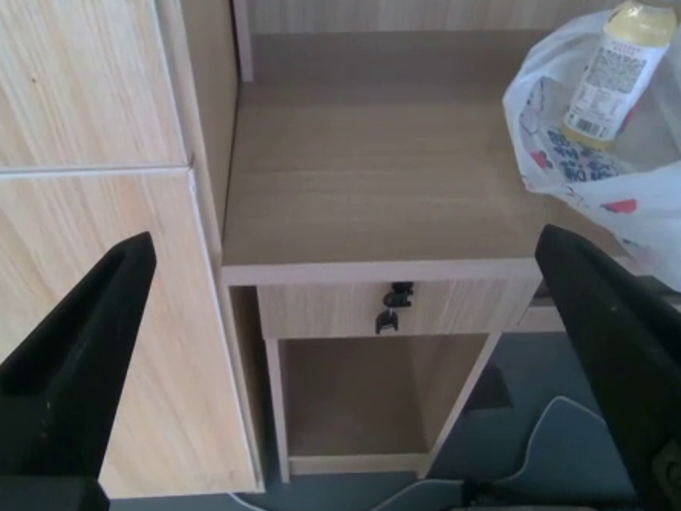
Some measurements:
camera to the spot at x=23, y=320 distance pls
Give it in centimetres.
Approximately 52.2 centimetres.

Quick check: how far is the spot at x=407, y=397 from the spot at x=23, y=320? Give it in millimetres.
Approximately 742 millimetres.

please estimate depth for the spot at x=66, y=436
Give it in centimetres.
Approximately 8.0 centimetres.

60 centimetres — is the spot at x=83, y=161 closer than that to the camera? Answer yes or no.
Yes.

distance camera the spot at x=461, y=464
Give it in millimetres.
Approximately 1100 millimetres.

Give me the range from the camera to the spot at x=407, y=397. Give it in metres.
Approximately 1.045 metres.

